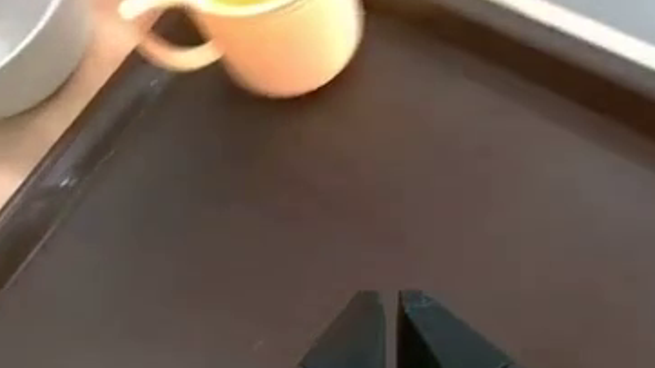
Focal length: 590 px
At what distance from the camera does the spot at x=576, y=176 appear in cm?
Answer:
30.6 cm.
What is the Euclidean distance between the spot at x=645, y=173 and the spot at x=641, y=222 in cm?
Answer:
2.7 cm.
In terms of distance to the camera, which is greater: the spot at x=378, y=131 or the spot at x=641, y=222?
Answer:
The spot at x=378, y=131.
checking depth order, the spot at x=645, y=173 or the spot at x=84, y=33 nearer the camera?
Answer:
The spot at x=645, y=173.
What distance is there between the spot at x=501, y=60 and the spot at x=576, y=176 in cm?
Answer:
7.7 cm.
